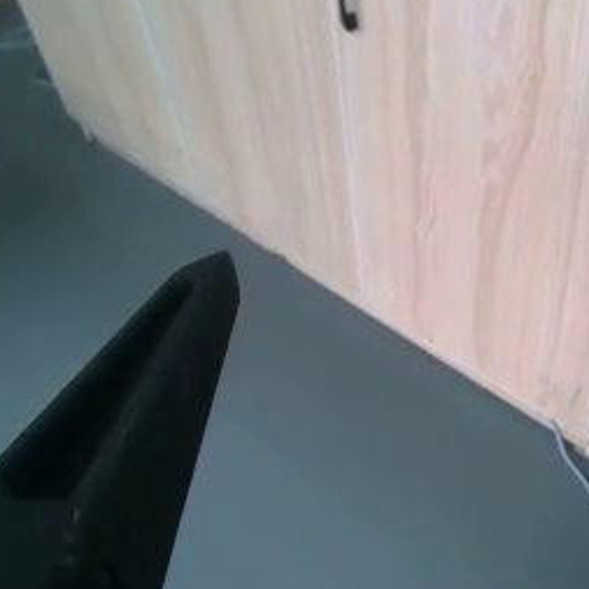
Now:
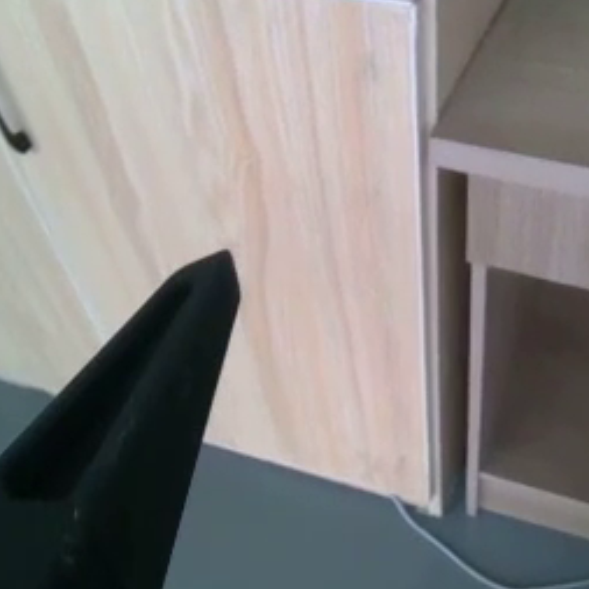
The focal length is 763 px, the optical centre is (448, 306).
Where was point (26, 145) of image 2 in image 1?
[354, 26]
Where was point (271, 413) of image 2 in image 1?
[475, 312]
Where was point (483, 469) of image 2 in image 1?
out of view
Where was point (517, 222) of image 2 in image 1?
out of view
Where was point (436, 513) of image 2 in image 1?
out of view
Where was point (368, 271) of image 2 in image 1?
out of view
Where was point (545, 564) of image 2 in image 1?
out of view
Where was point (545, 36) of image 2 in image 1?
out of view
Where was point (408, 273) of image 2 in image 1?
out of view
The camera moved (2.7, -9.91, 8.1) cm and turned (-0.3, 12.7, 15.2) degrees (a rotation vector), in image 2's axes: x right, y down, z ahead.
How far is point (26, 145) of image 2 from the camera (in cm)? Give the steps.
In image 1: (354, 26)
Lens distortion: small
Without the rotation = (354, 26) rotated by (0.3, -12.7, -15.2) degrees = (98, 63)
Parallax in y = 63 - 145 = -82 px
Pixels from centre = 63 - 306 = -243 px
Depth = (focal length * move down - pixels from centre * move ahead) / parallax = (763 * (-9.91) - (-243) * 8.1) / (-82) = (-7561.33 - (-1968.3)) / (-82) = -5593.03 / (-82) = 68.2 cm
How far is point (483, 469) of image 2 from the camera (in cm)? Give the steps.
In image 1: out of view, so can't triangulate
Depth by eye ~ 94.9 cm
